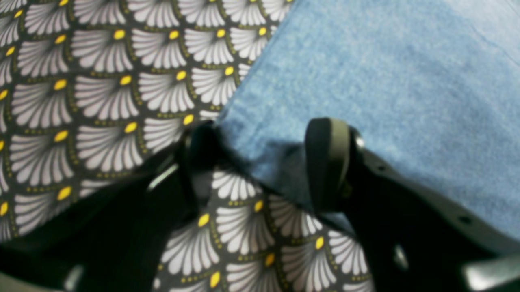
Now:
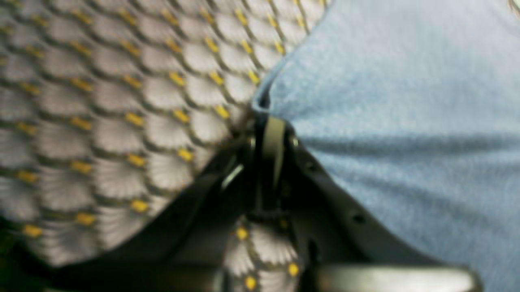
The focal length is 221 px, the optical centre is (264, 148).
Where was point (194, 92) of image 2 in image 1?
[150, 53]
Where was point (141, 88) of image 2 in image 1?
[78, 48]
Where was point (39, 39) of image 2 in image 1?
out of view
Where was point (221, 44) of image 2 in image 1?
out of view
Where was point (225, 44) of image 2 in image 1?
out of view
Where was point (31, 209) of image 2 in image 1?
out of view
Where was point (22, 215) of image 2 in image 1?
out of view
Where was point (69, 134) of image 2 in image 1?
out of view
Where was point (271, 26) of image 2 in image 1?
out of view
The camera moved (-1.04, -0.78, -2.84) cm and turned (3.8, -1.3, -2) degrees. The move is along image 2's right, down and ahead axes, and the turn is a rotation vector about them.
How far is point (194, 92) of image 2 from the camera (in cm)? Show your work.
In image 1: (150, 53)
Lens distortion: small
Corrected for the turn = (150, 53) rotated by (-3.8, 1.3, 2) degrees = (162, 67)
Disparity in x = 162 - 194 = -32 px
Pixels from centre = 162 - 264 = -102 px
Depth = (focal length * move right - pixels from centre * move ahead) / disparity = (221 * (-1.04) - (-102) * (-2.84)) / (-32) = (-229.84 - 289.68) / (-32) = -519.52 / (-32) = 16.2 cm
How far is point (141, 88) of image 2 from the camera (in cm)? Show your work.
In image 1: (78, 48)
Lens distortion: small
Corrected for the turn = (78, 48) rotated by (-3.8, 1.3, 2) degrees = (95, 61)
Disparity in x = 95 - 141 = -46 px
Pixels from centre = 95 - 264 = -169 px
Depth = (focal length * move right - pixels from centre * move ahead) / disparity = (221 * (-1.04) - (-169) * (-2.84)) / (-46) = (-229.84 - 479.96) / (-46) = -709.8 / (-46) = 15.4 cm
